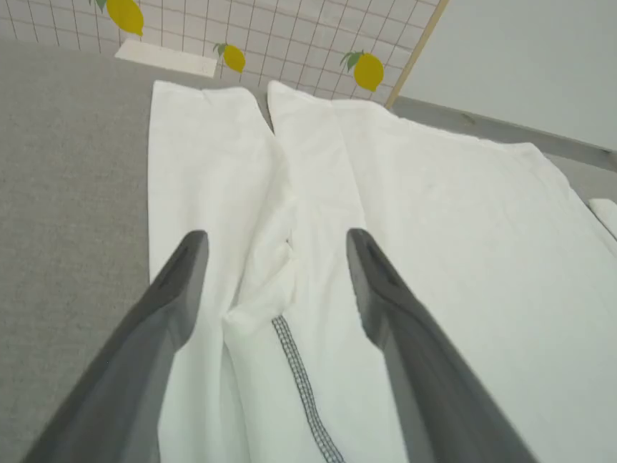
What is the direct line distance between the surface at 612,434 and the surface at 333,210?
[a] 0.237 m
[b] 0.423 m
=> a
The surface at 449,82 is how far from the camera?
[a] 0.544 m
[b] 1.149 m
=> b
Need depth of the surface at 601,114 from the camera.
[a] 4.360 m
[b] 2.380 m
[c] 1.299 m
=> c
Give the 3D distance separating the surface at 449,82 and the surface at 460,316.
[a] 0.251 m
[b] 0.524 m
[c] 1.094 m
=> c
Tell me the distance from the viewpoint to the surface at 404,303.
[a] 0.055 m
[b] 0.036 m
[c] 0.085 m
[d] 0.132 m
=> c
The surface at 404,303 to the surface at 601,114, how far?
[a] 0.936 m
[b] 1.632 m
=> b
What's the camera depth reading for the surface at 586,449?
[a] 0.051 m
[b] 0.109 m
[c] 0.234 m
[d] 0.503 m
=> c
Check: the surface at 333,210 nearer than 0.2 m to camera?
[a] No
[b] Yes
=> a
